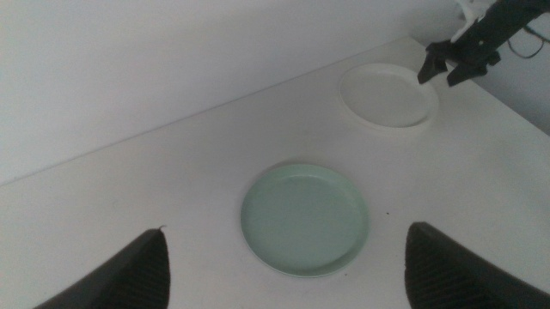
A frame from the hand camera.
the point at x=231, y=172 distance from lens: 64.7 centimetres
sensor-to-point at x=41, y=161 distance: 62.7 centimetres
the point at x=12, y=35 depth value: 48.0 centimetres
foreground pick, the point at x=314, y=233 vs the point at x=180, y=84: the point at x=314, y=233
